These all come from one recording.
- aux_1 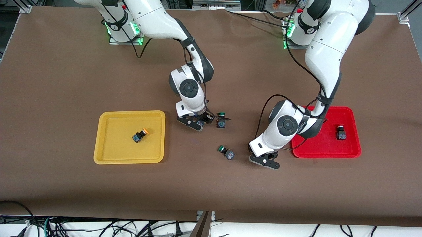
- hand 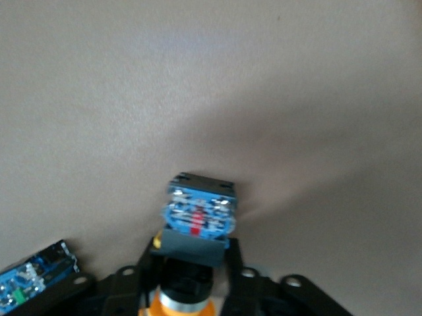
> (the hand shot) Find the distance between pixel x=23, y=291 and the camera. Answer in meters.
That's 0.152 m.
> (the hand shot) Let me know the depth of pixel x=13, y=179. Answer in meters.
About 0.160 m from the camera.
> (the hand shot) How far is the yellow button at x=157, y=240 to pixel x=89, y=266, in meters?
Close to 0.068 m.
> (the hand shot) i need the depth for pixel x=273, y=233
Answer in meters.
Roughly 0.151 m from the viewpoint.
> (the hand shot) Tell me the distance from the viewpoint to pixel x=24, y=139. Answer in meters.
Estimated at 0.155 m.
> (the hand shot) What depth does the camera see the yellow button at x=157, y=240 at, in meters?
The camera is 0.132 m from the yellow button at x=157, y=240.
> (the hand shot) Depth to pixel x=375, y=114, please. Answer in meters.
Around 0.135 m.
